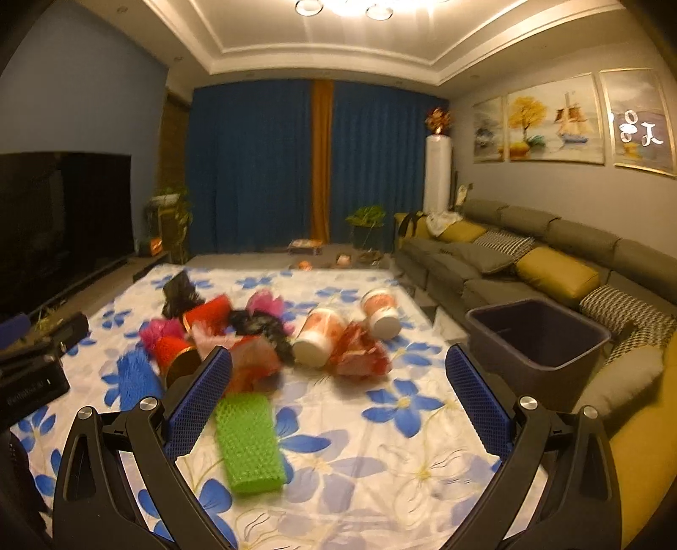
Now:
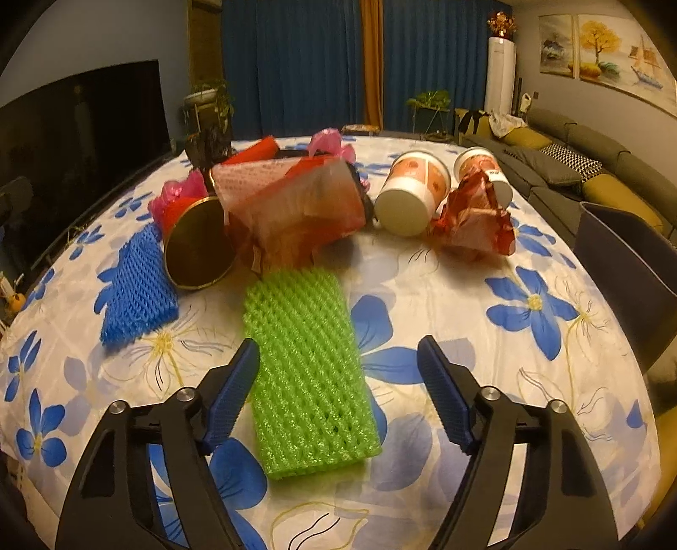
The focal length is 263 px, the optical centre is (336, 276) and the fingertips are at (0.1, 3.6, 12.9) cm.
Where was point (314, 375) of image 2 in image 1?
[253, 444]
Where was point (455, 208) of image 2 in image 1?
[340, 351]
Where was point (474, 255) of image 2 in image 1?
[359, 377]
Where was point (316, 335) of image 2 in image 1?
[254, 426]
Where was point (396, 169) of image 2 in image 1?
[307, 322]
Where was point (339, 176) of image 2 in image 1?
[263, 344]
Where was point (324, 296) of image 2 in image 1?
[258, 408]
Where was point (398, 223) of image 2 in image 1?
[307, 360]
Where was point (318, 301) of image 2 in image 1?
[255, 411]
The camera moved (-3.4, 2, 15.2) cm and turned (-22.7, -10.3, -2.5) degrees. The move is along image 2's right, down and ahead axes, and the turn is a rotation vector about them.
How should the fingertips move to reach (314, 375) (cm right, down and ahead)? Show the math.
In image 1: (253, 444)
Lens distortion: too large to triangulate
Depth ≈ 12.5 cm
Right of the camera ≈ -1.1 cm
Down from the camera ≈ 5.0 cm
Offset = (right, down, depth) - fingertips = (-1.1, 5.0, 12.5) - (0.1, 3.6, 12.9) = (-1.2, 1.4, -0.4) cm
If I closed now, would that point be between the fingertips? maybe
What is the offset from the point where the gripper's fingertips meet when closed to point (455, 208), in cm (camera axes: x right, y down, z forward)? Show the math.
In image 1: (340, 351)
Lens distortion: too large to triangulate
Depth ≈ 20.8 cm
Right of the camera ≈ 10.5 cm
Down from the camera ≈ -6.0 cm
Offset = (right, down, depth) - fingertips = (10.5, -6.0, 20.8) - (0.1, 3.6, 12.9) = (10.4, -9.6, 7.9) cm
If I closed now, would that point be between the fingertips? no
